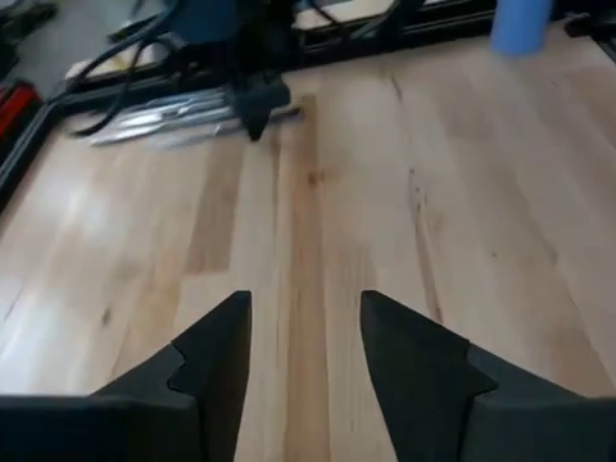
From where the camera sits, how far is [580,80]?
45.6 centimetres

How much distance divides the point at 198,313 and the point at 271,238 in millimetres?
97

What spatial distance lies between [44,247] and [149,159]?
0.159 metres

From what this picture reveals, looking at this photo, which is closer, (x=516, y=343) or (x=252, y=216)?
(x=516, y=343)

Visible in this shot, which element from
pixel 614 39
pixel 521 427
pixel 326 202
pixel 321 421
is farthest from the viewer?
pixel 614 39

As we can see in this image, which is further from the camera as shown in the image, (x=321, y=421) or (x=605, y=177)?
(x=605, y=177)

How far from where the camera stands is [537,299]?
1.029ft

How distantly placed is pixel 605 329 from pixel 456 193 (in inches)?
6.02

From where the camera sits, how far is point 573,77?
1.511 feet

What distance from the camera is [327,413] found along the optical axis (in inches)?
11.21

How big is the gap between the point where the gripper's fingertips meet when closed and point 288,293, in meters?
0.243

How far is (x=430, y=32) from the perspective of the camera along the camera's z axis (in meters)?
0.542

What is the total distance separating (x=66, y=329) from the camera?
36.5 cm

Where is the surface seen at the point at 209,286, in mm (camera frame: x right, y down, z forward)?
(-89, 50, 368)

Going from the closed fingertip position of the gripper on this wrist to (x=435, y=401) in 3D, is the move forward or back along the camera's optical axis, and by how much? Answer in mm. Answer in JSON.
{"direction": "back", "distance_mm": 40}

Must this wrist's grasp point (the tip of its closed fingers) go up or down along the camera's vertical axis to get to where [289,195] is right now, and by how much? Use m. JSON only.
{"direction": "up", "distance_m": 0.056}

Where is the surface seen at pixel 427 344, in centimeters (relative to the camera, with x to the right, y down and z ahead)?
(2.1, 2.0, 7.5)

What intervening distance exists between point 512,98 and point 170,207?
1.261ft

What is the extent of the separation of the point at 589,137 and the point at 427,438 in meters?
0.424

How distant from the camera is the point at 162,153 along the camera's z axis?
509 millimetres

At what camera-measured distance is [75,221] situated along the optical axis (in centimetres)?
45.7

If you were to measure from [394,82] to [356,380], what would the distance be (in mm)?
365

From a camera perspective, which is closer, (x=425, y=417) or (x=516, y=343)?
(x=425, y=417)

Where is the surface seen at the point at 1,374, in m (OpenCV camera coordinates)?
(-0.273, 0.128, 0.345)

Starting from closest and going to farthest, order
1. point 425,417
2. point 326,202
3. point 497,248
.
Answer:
point 425,417
point 497,248
point 326,202

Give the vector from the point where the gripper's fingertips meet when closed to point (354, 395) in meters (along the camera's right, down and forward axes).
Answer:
(0.031, 0.094, 0.180)

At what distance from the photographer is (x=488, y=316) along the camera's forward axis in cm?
31.1
